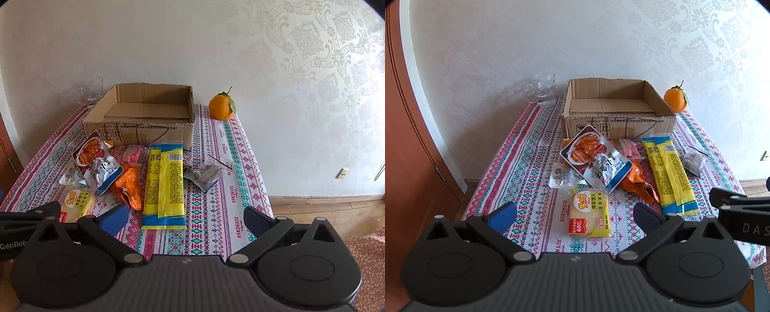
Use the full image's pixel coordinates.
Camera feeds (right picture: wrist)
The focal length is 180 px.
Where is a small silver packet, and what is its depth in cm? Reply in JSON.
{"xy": [563, 178], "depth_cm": 32.0}
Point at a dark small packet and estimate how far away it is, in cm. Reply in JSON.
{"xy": [693, 161], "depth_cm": 32.1}
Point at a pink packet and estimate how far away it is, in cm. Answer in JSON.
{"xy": [630, 149], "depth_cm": 33.0}
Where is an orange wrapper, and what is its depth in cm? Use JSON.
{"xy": [638, 182], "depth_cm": 27.7}
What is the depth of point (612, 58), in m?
0.52
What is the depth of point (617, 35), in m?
0.46
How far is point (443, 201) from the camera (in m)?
0.76
